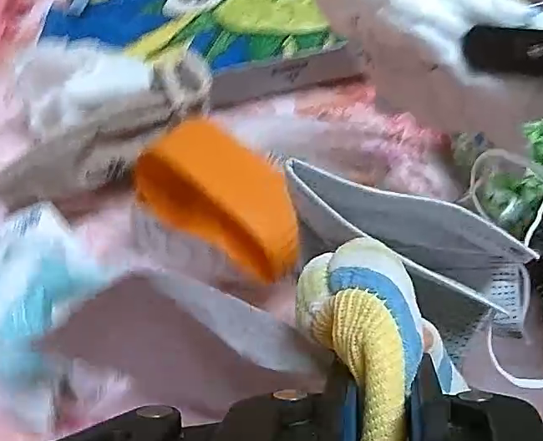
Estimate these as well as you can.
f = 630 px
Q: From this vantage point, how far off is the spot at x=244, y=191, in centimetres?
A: 29.2 centimetres
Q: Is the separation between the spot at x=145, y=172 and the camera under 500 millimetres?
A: yes
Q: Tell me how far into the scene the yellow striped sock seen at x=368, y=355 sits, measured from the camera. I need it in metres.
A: 0.126 metres
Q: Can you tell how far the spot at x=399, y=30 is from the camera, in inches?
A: 9.3 inches
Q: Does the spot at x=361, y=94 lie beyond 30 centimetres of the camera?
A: yes
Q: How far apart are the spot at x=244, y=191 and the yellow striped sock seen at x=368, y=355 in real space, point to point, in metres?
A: 0.174 metres
